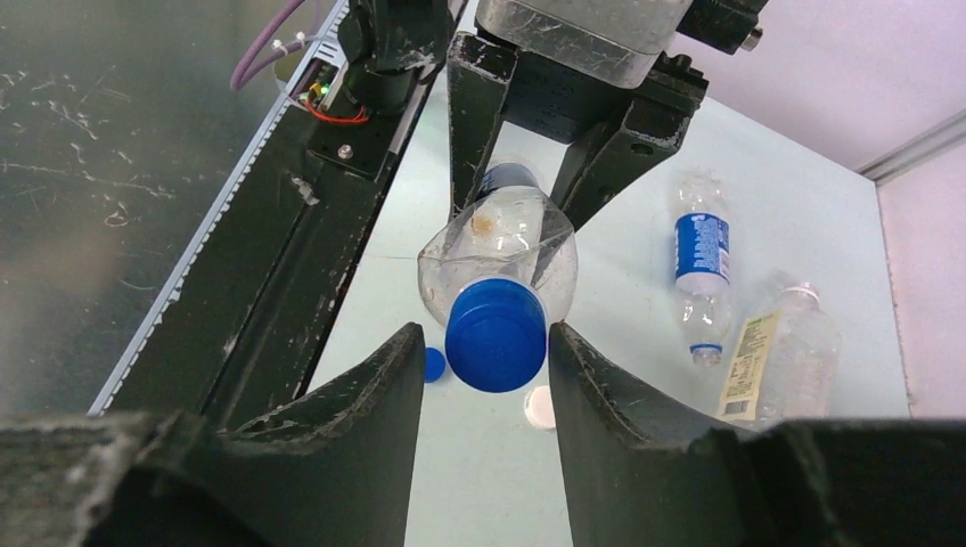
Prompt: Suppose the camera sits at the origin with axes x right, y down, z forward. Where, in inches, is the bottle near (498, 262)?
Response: (0.2, -0.2, 6.9)

